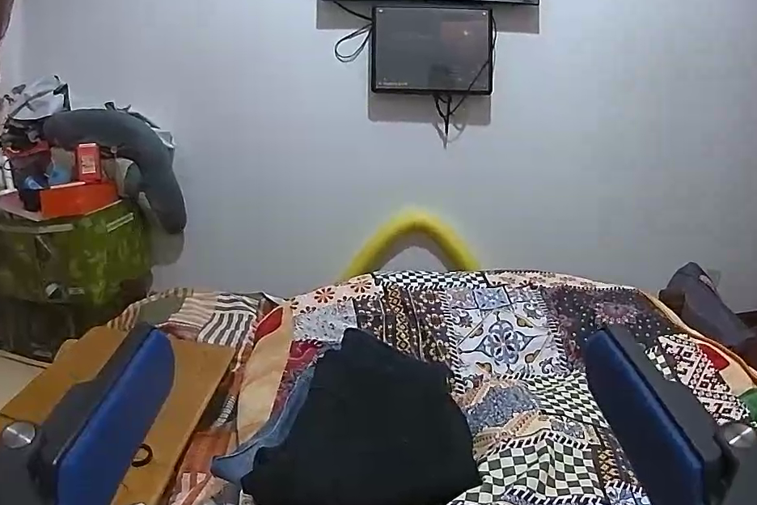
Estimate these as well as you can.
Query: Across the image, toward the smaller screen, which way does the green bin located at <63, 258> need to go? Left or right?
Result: Right
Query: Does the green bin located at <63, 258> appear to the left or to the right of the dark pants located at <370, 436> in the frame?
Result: Left
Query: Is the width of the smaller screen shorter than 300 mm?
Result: No
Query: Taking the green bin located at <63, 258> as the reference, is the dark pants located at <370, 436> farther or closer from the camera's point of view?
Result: Closer
